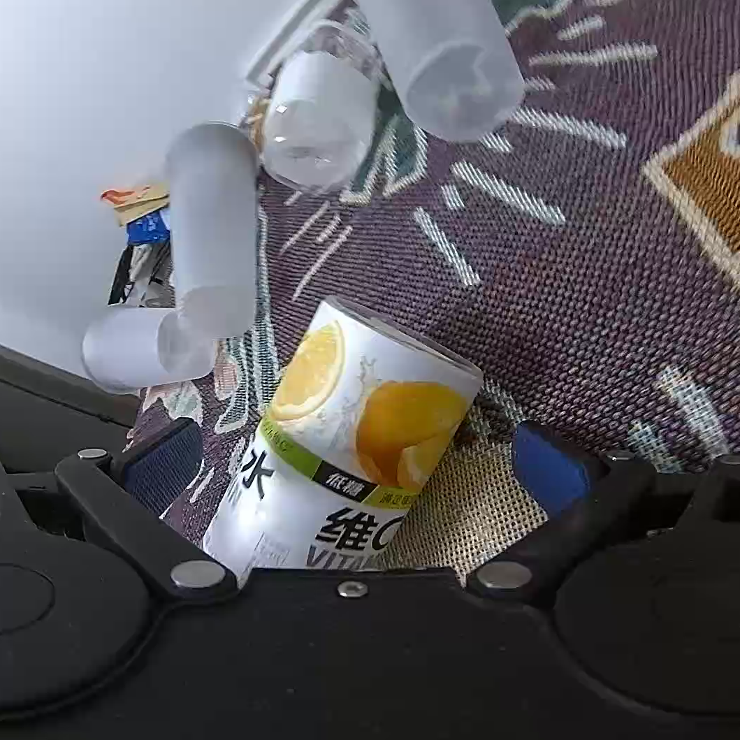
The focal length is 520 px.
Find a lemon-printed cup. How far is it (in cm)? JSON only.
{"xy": [370, 404], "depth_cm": 14.8}
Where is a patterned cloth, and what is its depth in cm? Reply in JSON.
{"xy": [661, 265], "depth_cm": 13.9}
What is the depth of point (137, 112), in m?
1.73
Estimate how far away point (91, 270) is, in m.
2.22
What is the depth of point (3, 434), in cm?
253.5
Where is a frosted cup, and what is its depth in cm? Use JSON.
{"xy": [133, 346], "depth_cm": 38.6}
